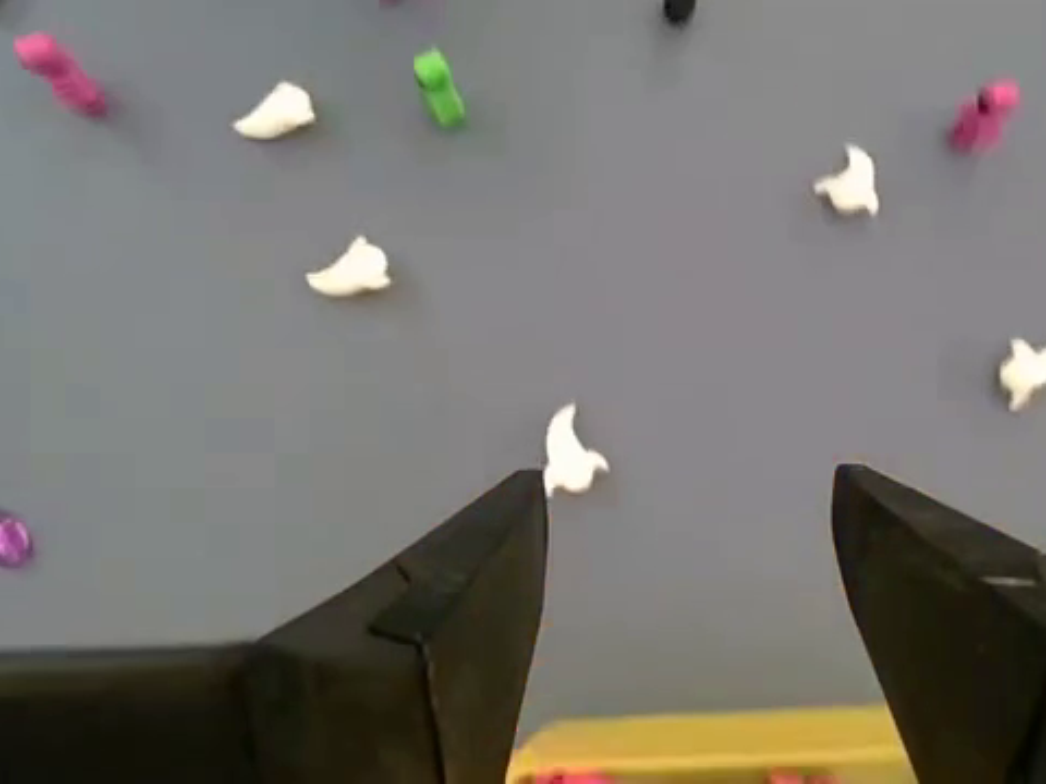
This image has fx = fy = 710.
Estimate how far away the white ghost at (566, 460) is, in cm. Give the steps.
True size: about 2.8 cm
Edge pixels: (547, 424), (584, 491)
Size in pixels = sqrt((584 - 547)^2 + (491 - 424)^2) = 77 px
Depth = focal length * true size / size in pixels = 710 * 2.8 / 77 = 25.8 cm
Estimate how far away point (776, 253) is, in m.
0.287
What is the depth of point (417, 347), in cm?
27.1
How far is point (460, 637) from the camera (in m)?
0.066
